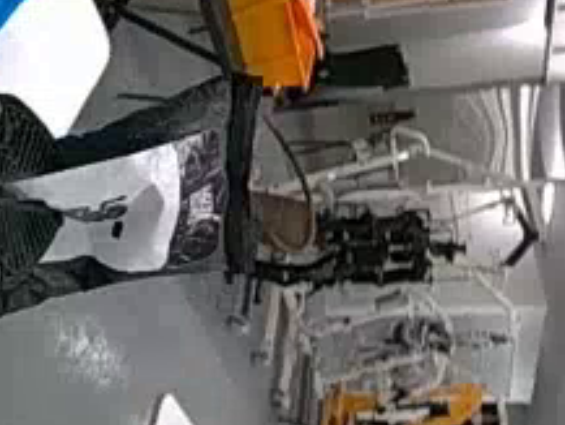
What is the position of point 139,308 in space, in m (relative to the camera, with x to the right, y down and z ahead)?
(-0.627, 0.418, 2.435)

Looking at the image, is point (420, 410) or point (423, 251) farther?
point (420, 410)

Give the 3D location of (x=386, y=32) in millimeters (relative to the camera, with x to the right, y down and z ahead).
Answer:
(914, -1603, 5043)

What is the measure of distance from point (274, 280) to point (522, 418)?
5882 millimetres

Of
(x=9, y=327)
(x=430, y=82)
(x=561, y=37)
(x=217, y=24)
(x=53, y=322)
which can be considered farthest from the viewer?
(x=430, y=82)

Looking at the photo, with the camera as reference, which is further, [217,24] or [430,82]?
[430,82]

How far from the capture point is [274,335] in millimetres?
4326

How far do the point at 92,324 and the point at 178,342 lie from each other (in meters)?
0.764

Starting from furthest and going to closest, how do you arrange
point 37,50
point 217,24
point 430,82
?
point 430,82 > point 217,24 > point 37,50

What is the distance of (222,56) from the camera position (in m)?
1.364

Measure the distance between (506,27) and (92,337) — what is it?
4.254 meters

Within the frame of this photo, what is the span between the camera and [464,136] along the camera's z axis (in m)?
5.258

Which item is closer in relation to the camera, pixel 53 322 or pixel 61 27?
pixel 61 27

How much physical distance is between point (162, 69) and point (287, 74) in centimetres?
149.4

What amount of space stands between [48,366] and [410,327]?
2978mm

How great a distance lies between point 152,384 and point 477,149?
3.921 meters

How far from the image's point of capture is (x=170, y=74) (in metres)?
2.851

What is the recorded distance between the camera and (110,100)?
2288 millimetres

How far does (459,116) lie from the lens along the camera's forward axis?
512.4 centimetres

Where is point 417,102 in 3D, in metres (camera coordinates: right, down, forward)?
(1.184, -0.973, 5.071)

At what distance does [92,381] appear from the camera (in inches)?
81.13

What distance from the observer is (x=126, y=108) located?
2410mm

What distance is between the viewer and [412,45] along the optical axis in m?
5.144
